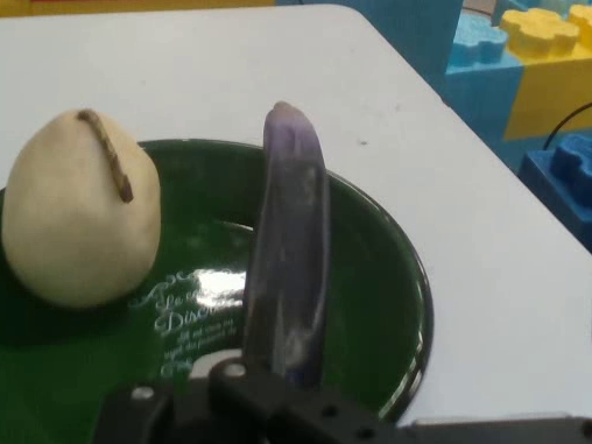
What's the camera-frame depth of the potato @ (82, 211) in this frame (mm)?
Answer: That's 294 mm.
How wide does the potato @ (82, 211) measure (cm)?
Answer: Just about 6.7 cm.
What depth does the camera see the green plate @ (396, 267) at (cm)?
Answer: Roughly 34.4 cm from the viewpoint.
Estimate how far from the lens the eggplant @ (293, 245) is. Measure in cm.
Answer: Close to 31.5 cm.
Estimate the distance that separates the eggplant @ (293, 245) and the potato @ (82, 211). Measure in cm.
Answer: About 9.1 cm, straight-line.
